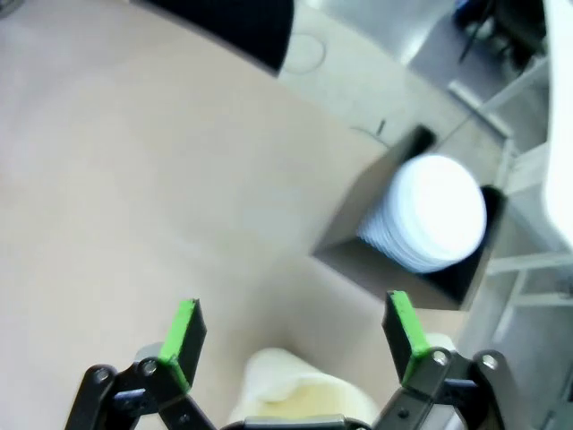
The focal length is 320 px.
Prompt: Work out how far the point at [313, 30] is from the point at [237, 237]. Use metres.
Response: 1.432 metres

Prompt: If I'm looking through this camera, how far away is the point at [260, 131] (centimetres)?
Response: 35.5 centimetres

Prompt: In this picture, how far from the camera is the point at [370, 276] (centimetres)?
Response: 28.1 centimetres

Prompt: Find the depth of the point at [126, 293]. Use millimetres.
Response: 308 millimetres

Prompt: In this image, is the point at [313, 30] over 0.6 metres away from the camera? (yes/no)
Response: Yes

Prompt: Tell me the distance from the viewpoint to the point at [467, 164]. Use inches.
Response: 54.5 inches

